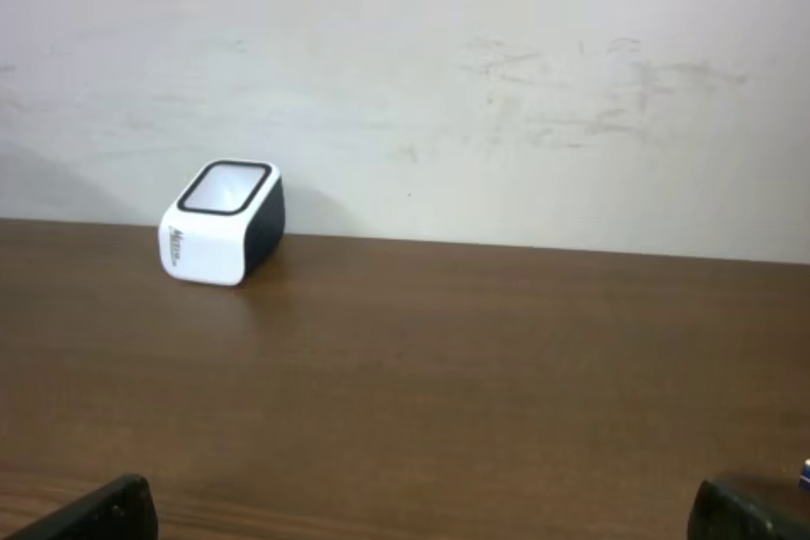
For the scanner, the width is 123 mm.
